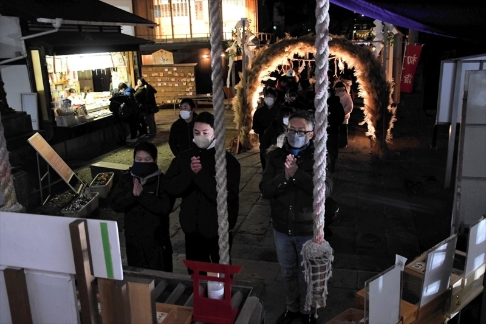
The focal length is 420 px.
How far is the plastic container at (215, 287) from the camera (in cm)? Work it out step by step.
Edge pixels: (215, 273), (215, 299)
Physical span: about 12.8 cm
Apparent span = 299 - 273 = 26 px
Depth = focal length * physical span / apparent span = 420 * 12.8 / 26 = 206.8 cm
